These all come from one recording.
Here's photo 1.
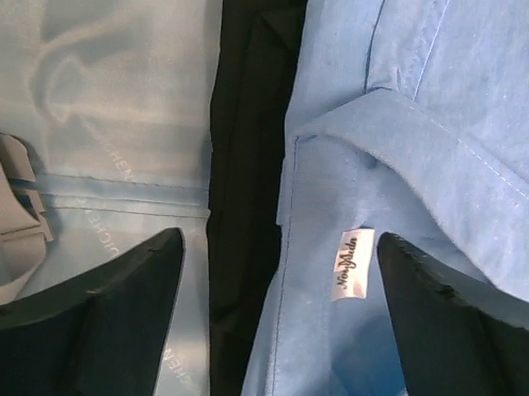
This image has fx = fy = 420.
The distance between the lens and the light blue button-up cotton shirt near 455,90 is 17.0 cm.
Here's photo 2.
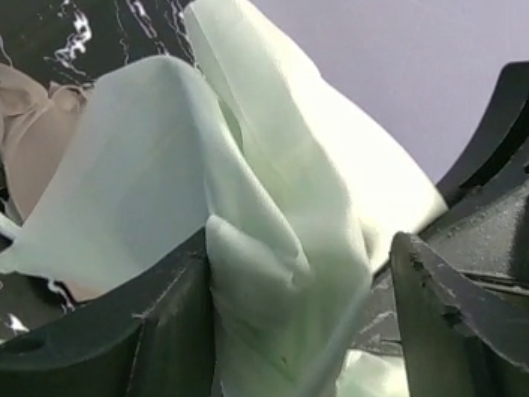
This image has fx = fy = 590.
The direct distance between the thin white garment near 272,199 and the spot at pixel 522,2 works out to 60.2 cm.
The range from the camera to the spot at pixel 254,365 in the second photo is 13.7 cm.
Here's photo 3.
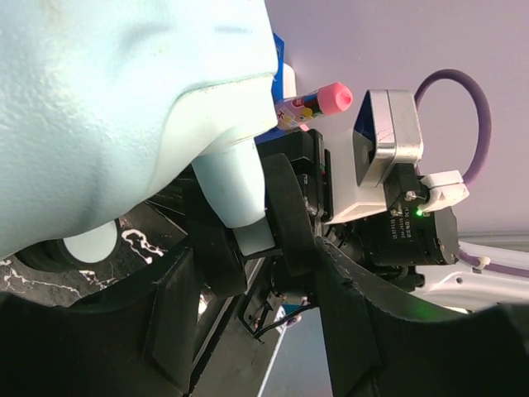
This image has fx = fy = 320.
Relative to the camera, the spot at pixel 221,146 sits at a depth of 10.4 cm.
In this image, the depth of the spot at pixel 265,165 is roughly 12.9 cm.
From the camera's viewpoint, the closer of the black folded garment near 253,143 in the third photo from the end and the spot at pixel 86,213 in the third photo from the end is the black folded garment near 253,143 in the third photo from the end.
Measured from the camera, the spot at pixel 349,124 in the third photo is 64.0 cm away.
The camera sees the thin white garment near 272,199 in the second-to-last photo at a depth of 13.5 cm.
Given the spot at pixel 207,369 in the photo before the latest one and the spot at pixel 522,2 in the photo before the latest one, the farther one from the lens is the spot at pixel 522,2 in the photo before the latest one.
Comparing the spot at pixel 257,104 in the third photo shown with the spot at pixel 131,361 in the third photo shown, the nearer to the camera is the spot at pixel 131,361 in the third photo shown.
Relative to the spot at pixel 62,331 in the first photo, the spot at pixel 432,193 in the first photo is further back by 7.5 cm.
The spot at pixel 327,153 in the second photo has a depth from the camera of 13.6 cm.
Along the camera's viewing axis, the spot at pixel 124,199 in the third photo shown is 7.9 cm out.
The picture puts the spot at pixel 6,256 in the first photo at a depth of 21.8 cm.
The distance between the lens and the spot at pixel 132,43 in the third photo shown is 6.8 cm.
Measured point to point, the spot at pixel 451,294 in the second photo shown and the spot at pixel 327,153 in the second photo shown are 4.8 cm apart.
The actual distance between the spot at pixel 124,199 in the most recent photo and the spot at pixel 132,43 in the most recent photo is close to 3.5 cm.
